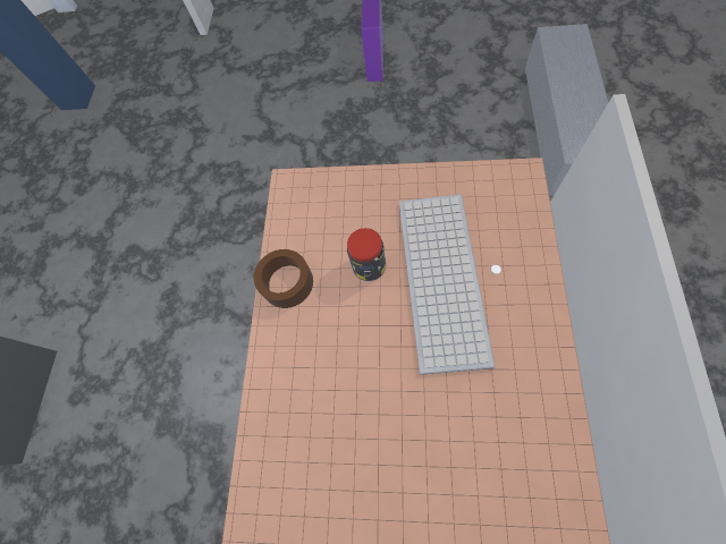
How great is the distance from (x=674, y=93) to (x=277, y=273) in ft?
6.597

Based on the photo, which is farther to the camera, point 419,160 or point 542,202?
point 419,160

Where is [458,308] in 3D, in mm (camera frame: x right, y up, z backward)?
(177, -68, -756)

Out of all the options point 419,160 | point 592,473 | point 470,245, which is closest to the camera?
point 592,473

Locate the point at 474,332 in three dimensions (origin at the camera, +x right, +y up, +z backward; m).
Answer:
(0.200, -0.109, -0.733)

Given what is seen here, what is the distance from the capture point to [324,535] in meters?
0.650

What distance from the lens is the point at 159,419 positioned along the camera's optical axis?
1.496 meters

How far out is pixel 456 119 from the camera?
6.196 ft

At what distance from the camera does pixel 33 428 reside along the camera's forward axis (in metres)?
1.530

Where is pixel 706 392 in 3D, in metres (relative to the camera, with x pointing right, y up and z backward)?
(0.447, -0.157, -0.534)

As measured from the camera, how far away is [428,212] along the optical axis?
0.837 meters

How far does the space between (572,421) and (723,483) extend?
0.668 feet

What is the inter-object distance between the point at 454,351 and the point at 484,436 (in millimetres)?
146

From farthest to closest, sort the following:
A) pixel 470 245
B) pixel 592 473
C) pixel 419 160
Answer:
pixel 419 160, pixel 470 245, pixel 592 473

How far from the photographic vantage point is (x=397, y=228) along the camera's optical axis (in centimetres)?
84.9

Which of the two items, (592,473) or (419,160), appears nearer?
(592,473)

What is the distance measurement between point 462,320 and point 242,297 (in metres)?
1.127

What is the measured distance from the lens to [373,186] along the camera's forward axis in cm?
89.5

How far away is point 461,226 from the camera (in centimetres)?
81.7

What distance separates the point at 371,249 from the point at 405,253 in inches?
4.57

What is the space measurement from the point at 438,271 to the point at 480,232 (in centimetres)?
12.8

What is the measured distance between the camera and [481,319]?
2.441ft
